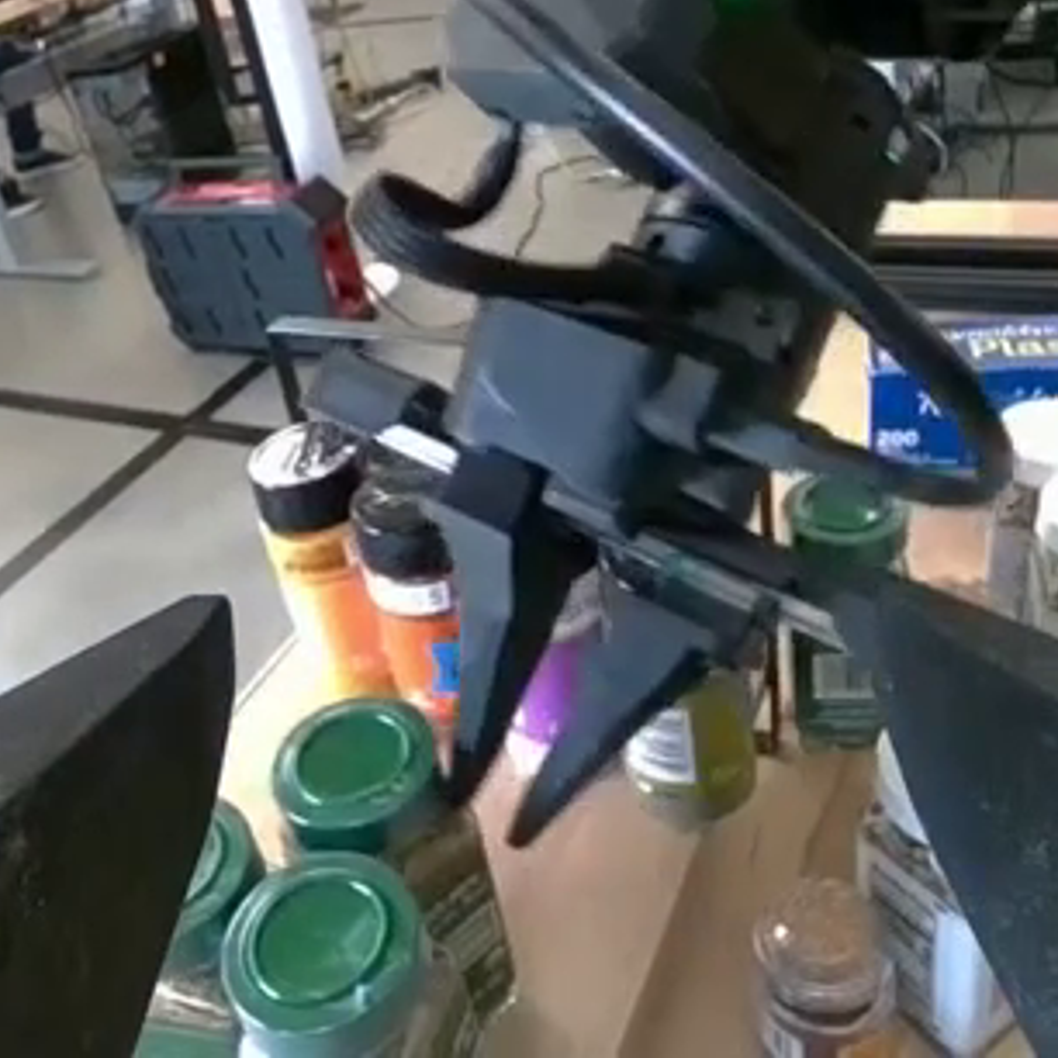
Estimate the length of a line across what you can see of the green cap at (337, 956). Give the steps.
Real span ≈ 4.3 cm
Endpoints: (226, 956), (423, 956)
Span in pixels = 423 − 226 = 197 px
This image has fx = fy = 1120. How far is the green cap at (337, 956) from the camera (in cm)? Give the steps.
Distance from the camera = focal length × real span ÷ span in pixels = 1120 × 4.3 ÷ 197 = 24.4 cm
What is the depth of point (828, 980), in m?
0.315
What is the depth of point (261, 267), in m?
2.657
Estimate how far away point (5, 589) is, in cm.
215.3
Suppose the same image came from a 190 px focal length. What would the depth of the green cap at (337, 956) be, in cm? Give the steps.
Distance from the camera = focal length × real span ÷ span in pixels = 190 × 4.3 ÷ 197 = 4.1 cm
